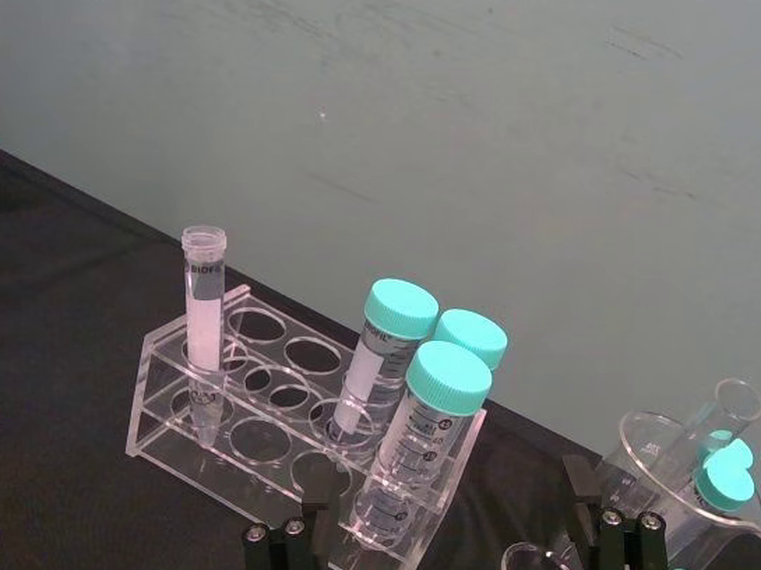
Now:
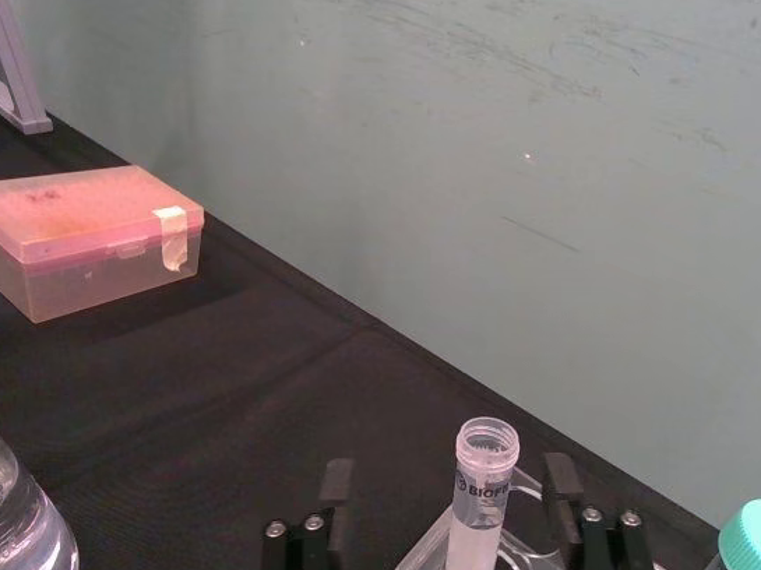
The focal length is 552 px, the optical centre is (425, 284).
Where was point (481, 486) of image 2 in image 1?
[199, 265]
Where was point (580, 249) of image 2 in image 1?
[370, 198]
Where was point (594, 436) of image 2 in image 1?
hidden
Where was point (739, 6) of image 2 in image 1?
out of view
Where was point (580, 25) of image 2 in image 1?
[360, 0]
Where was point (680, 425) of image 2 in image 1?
hidden
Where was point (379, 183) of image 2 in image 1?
[184, 138]
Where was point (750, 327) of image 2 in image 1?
[503, 258]
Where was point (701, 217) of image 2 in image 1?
[462, 168]
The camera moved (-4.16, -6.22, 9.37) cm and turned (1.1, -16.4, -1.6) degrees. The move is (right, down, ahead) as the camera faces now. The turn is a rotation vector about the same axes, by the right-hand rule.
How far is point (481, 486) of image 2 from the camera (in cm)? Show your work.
In image 1: (199, 265)
Lens distortion: small
With the camera's turn undone = (199, 265) rotated by (-1.1, 16.4, 1.6) degrees = (369, 273)
Shift in y = 273 − 486 = -213 px
Pixels from centre = 273 − 284 = -11 px
Depth = (focal length × move down − pixels from centre × move ahead) ÷ shift = (552 × (-6.22) − (-11) × 9.37) ÷ (-213) = (-3433.44 − (-103.07)) ÷ (-213) = -3330.37 ÷ (-213) = 15.6 cm
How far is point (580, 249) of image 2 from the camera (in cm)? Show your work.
In image 1: (370, 198)
Lens distortion: small
With the camera's turn undone = (370, 198) rotated by (-1.1, 16.4, 1.6) degrees = (532, 209)
Shift in x = 532 − 580 = -48 px
Pixels from centre = 532 − 425 = 107 px
Depth = (focal length × move right − pixels from centre × move ahead) ÷ shift = (552 × (-4.16) − 107 × 9.37) ÷ (-48) = (-2296.32 − 1002.59) ÷ (-48) = -3298.91 ÷ (-48) = 68.7 cm
